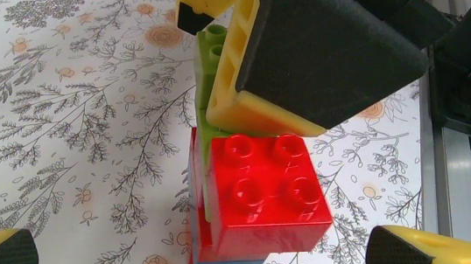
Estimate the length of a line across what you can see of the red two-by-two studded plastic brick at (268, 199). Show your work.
True size ≈ 3.5 cm
Endpoints: (264, 138), (272, 252)
Apparent size = √((272 − 264)² + (252 − 138)²) = 114 px
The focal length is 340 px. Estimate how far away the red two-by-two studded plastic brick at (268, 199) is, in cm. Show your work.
Depth = focal length × true size / apparent size = 340 × 3.5 / 114 = 10.4 cm
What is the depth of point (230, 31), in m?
0.11
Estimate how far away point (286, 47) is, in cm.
8.8
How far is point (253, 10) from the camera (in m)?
0.09
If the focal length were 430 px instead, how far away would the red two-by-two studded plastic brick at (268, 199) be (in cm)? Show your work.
Depth = focal length × true size / apparent size = 430 × 3.5 / 114 = 13.2 cm
